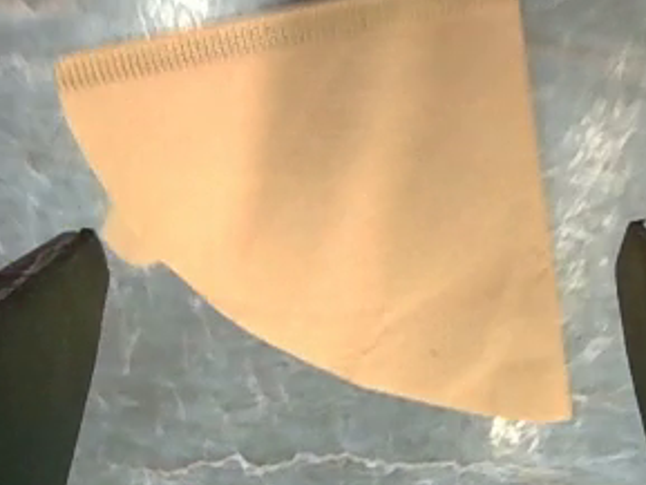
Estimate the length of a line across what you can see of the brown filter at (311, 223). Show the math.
Physical size: about 9.7 cm
Endpoints: (283, 9), (332, 372)
Size in pixels = sqrt((332 - 283)^2 + (372 - 9)^2) = 366 px
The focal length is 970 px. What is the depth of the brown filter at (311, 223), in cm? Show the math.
Distance = focal length * physical size / size in pixels = 970 * 9.7 / 366 = 25.7 cm
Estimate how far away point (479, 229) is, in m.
0.247
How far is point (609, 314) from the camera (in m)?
0.253
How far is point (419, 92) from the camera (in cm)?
23.8
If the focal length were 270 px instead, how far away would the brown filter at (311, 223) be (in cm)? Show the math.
Distance = focal length * physical size / size in pixels = 270 * 9.7 / 366 = 7.2 cm
